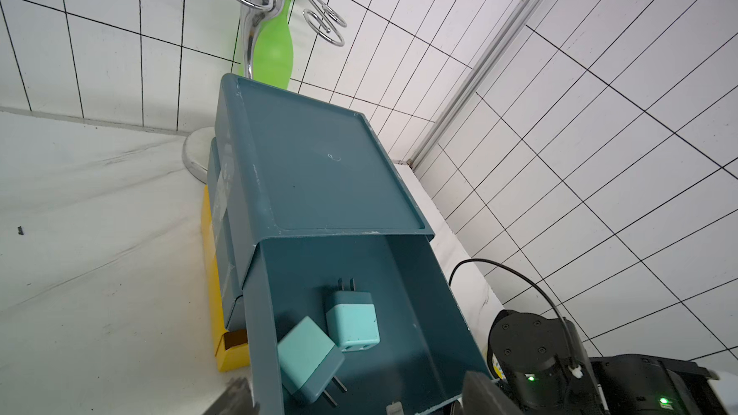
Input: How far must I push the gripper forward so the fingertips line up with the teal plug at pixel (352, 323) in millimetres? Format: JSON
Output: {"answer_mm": 113}
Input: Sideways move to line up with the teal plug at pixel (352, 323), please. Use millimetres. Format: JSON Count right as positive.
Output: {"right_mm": 2}
